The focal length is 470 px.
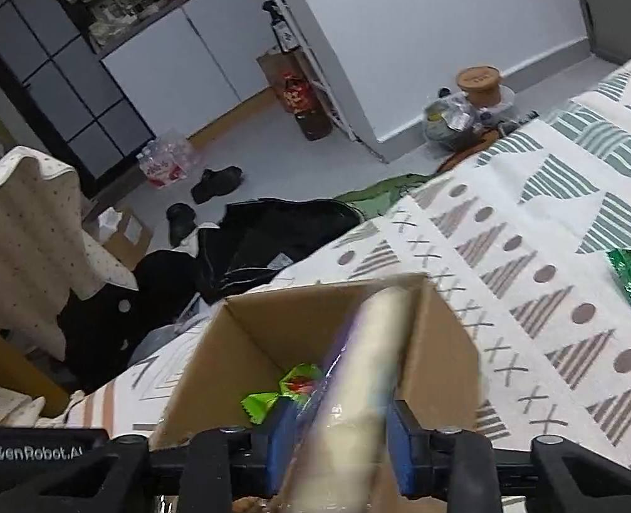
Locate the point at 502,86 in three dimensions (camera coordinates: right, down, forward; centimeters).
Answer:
(55.7, -52.6, 127.4)

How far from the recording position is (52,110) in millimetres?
2510

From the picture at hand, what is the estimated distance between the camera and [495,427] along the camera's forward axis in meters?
0.248

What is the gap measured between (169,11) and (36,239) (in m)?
1.677

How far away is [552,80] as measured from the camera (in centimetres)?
135.0

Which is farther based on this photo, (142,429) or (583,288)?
(142,429)

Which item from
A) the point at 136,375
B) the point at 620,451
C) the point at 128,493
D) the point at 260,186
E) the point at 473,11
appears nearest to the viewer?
the point at 128,493

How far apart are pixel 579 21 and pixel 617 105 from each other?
1.279 meters

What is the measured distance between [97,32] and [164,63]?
478mm

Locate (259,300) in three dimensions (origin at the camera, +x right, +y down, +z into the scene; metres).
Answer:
(-0.036, 0.027, 0.296)

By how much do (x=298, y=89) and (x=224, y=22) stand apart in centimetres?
85.4

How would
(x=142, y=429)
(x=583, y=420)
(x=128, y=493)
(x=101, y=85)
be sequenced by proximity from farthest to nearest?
(x=101, y=85) → (x=142, y=429) → (x=583, y=420) → (x=128, y=493)

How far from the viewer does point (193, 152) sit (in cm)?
219.4

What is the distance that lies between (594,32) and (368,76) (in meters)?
0.862

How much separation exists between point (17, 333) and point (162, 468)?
3.469 feet

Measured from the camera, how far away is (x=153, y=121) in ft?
7.505

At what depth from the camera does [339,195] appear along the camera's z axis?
1.399 m

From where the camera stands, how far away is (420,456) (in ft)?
0.294

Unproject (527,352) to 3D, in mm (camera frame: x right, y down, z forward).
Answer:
(133, 58, 268)

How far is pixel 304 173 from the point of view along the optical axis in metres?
1.614

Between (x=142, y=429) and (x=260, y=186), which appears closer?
(x=142, y=429)

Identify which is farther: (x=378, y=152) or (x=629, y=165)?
(x=378, y=152)

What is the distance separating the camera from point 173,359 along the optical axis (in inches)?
16.82
